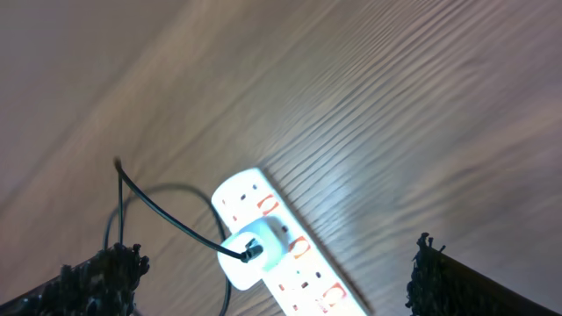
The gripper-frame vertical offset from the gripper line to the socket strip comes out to 16.1 cm down.
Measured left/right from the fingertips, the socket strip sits 3.1 cm right.
